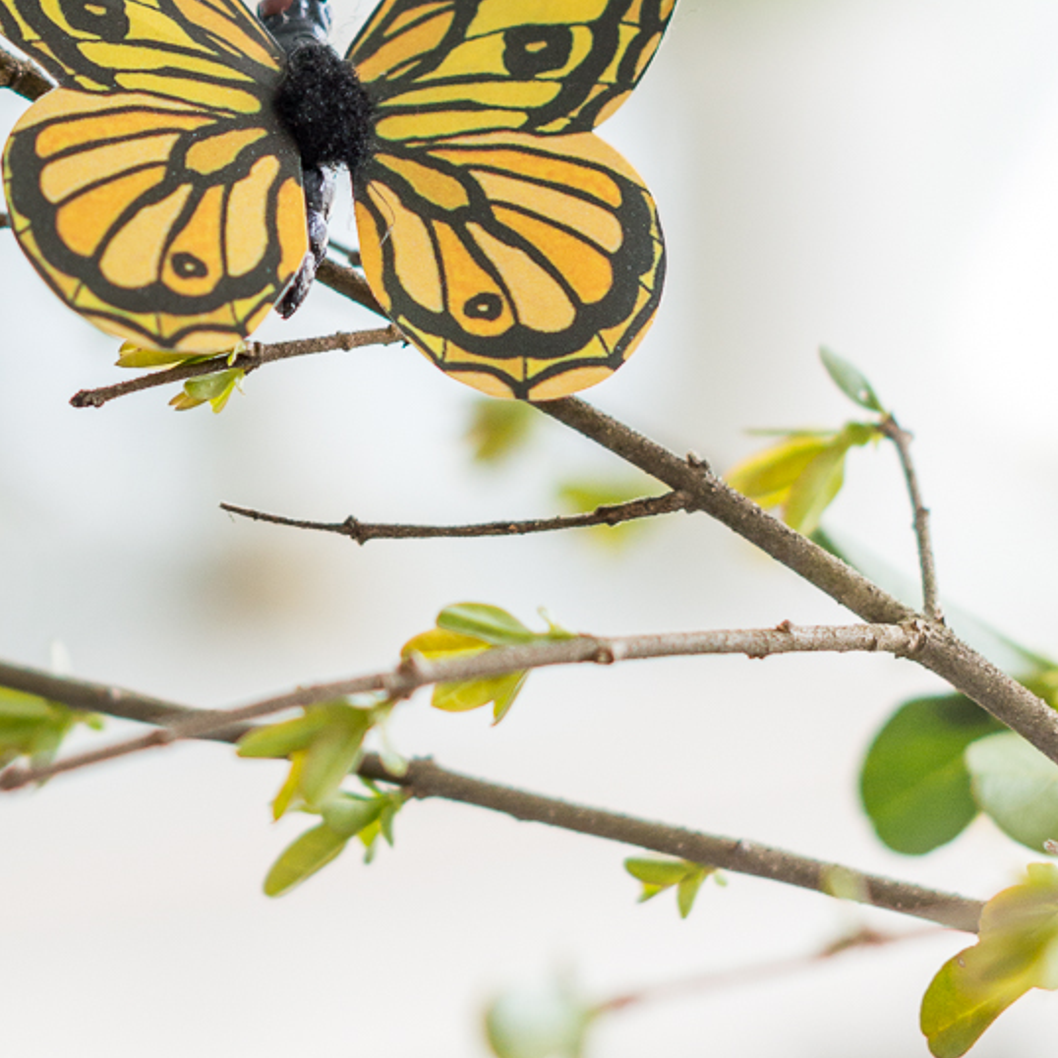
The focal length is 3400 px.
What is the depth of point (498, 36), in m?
0.35
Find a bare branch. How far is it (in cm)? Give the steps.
Position in the image: (472, 528)
Opposite edges: (231, 516), (691, 504)
Size in the image = sqrt((691 - 231)^2 + (516 - 504)^2) = 460 px
Actual size ≈ 4.4 cm
Depth = focal length * actual size / size in the image = 3400 * 4.4 / 460 = 32.5 cm
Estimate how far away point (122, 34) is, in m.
0.34
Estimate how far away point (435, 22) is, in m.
0.35
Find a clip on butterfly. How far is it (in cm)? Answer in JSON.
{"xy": [290, 115], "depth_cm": 33.8}
